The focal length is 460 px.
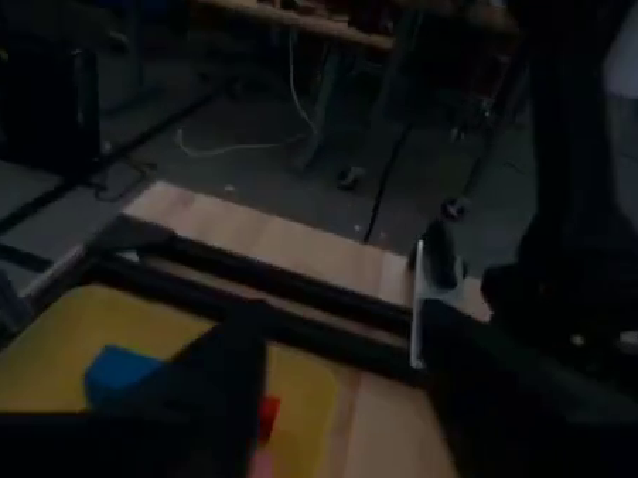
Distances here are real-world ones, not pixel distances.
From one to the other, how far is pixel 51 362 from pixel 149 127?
2409mm

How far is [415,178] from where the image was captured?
8.327ft

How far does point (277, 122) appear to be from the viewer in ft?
9.359

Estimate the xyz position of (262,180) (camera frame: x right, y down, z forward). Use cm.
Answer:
(-27.4, -28.3, 221.4)

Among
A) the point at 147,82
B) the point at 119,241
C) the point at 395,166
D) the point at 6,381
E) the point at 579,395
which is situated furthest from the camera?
the point at 147,82

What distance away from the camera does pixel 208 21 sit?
326.8 centimetres

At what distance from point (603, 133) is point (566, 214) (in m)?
0.066

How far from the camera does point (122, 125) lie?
94.88 inches

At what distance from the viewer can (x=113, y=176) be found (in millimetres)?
2035

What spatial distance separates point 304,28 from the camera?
2.127 meters

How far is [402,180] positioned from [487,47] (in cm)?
79.0

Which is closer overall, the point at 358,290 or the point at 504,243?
the point at 358,290

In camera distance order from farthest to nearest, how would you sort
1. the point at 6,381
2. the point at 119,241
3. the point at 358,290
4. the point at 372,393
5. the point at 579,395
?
the point at 358,290
the point at 119,241
the point at 372,393
the point at 6,381
the point at 579,395

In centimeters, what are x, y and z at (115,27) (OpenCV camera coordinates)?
(-142.0, -147.5, 314.9)

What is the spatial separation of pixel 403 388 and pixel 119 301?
0.728 ft

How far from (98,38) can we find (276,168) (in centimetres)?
188.8

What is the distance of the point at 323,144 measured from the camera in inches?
105.81

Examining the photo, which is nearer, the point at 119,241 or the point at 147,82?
the point at 119,241

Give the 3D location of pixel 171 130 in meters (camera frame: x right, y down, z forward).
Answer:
(-0.801, -0.589, 2.474)

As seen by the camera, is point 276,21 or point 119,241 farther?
point 276,21

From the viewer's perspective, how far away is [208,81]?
10.516 ft

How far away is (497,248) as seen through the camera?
2119 millimetres

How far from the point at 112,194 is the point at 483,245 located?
1.656m
